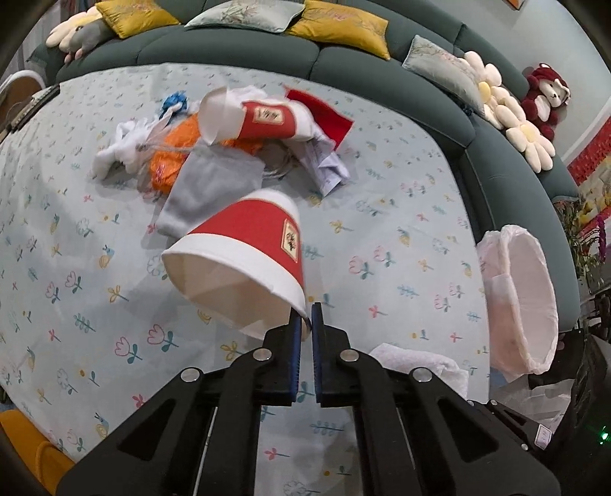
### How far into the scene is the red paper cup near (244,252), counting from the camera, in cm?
Depth: 10.2 cm.

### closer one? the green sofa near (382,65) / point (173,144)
It looks like point (173,144) is nearer.

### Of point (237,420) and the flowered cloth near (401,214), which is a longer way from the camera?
I think the flowered cloth near (401,214).

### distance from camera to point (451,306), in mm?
It's 201 mm away.

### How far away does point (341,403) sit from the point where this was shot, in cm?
Point (341,403) sits about 6.5 cm away.

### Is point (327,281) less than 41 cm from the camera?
yes

